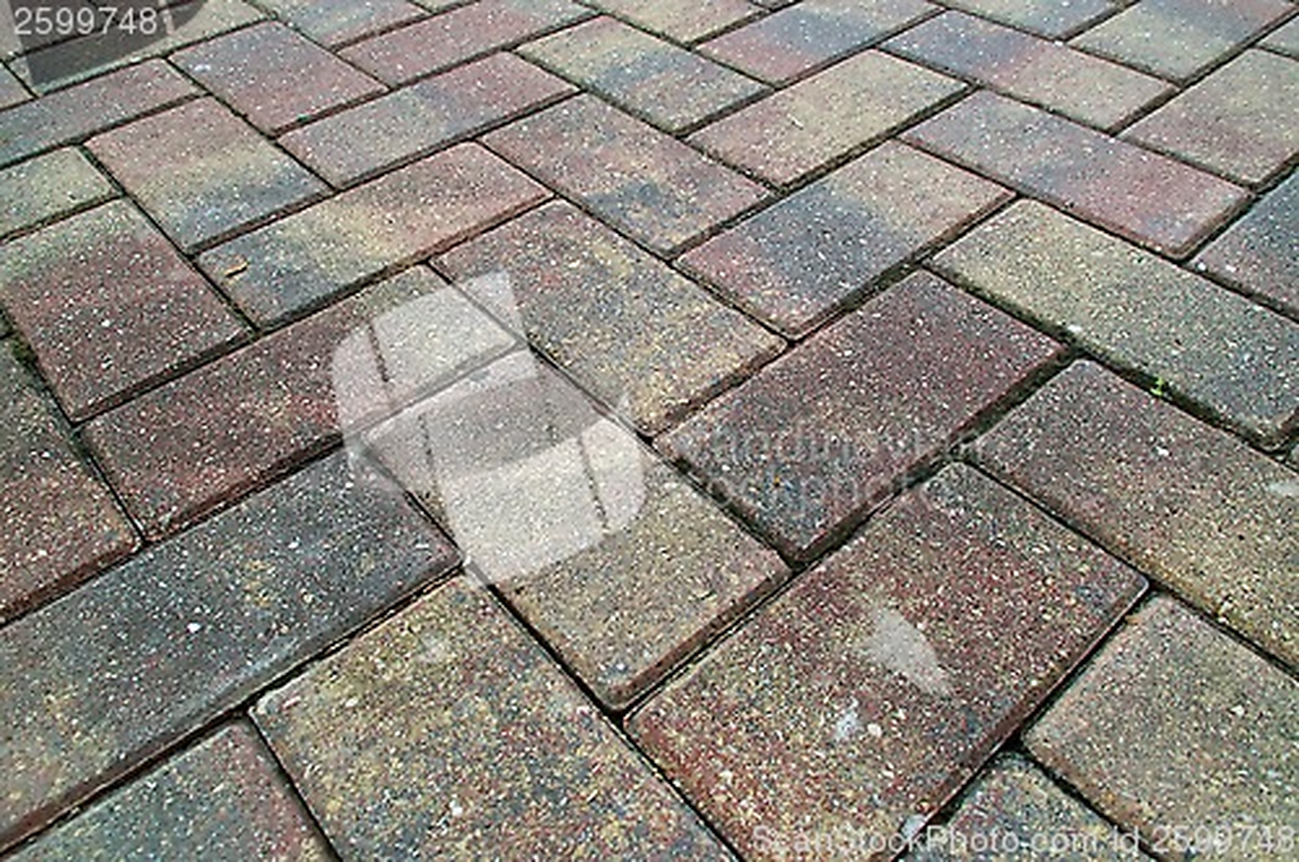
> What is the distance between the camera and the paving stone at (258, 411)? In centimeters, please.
74.0
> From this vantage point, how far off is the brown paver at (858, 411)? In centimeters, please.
73.1
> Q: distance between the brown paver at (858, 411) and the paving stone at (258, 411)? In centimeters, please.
27.5
